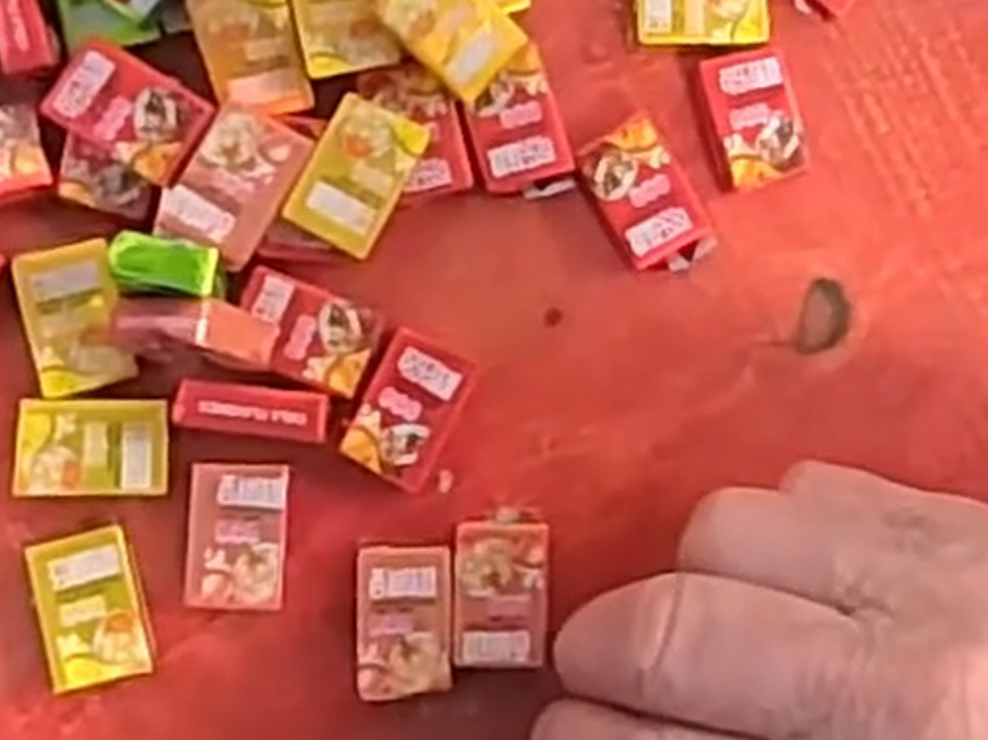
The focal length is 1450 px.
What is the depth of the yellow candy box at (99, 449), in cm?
25.4
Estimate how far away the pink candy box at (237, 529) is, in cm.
25.7
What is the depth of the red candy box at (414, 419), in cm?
26.3
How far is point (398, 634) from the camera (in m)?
0.256
